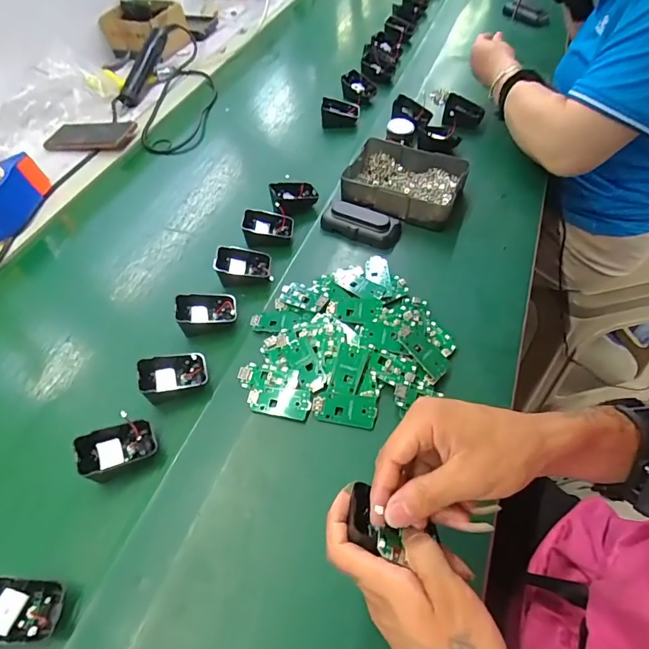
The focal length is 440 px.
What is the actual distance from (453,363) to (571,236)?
44.8 centimetres

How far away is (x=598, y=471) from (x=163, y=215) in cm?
63.9

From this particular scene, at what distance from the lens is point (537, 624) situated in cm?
43.2

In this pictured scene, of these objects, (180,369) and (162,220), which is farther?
(162,220)

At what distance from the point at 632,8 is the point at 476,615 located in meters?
0.68

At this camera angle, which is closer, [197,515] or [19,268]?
[197,515]

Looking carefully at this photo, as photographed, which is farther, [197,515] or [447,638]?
[197,515]

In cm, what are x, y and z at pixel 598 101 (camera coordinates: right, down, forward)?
(35.6, -28.9, 56.9)

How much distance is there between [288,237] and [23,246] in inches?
16.59

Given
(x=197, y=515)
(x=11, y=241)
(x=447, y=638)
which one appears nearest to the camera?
(x=447, y=638)

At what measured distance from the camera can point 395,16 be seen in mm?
1041

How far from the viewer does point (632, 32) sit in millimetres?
531

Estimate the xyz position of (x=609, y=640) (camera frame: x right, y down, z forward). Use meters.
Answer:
(0.222, 0.246, 0.343)

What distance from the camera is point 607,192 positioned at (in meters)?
0.71

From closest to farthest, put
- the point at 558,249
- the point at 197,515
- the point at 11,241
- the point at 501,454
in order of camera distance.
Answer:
1. the point at 501,454
2. the point at 197,515
3. the point at 11,241
4. the point at 558,249

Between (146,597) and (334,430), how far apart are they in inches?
8.32

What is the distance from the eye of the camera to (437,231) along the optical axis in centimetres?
60.7

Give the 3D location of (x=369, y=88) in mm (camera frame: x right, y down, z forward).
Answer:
(89, -462, 860)

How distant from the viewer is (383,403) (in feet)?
1.47

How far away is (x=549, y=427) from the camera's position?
293 mm

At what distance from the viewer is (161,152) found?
795mm

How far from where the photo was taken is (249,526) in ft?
1.31

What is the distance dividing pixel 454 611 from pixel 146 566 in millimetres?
257
